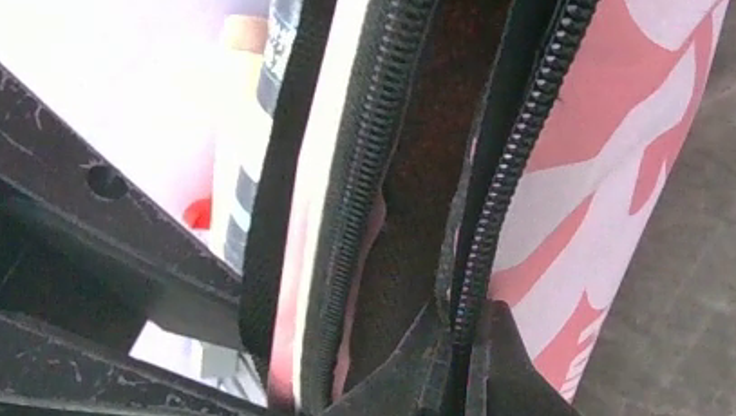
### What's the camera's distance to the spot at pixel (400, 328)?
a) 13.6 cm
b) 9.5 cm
a)

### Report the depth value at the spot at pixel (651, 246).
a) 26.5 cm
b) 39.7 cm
a)

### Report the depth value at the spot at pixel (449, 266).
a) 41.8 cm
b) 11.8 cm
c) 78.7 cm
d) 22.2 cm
b)

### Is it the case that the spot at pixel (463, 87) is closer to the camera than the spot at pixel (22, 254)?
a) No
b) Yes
b)

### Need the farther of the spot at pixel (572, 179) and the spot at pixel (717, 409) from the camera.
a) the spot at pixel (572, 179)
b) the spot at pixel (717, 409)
b)

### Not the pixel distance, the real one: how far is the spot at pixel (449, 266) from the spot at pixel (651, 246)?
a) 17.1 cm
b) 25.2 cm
a)

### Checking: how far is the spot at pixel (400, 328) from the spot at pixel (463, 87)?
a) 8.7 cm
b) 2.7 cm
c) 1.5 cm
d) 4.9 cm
d)

